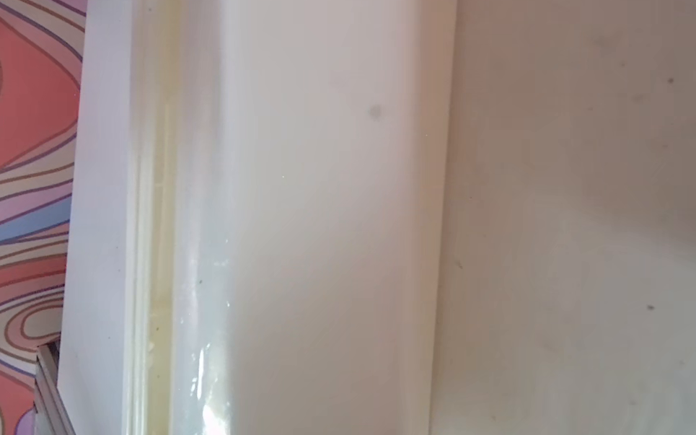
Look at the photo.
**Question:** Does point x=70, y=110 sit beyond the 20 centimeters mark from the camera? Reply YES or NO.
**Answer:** YES

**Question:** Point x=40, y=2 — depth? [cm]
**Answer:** approximately 42.7 centimeters

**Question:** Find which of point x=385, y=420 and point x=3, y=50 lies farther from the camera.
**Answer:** point x=3, y=50

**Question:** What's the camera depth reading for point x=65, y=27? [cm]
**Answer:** approximately 44.5 centimeters

